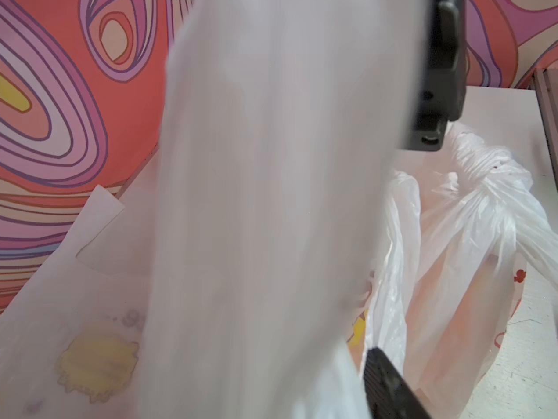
Of the point at 106,172 and the point at 480,344, the camera is closer to the point at 480,344.
Of the point at 533,377 and the point at 81,44, the camera is closer to the point at 533,377.
Of the point at 102,227 and the point at 494,197, the camera is closer to the point at 494,197.
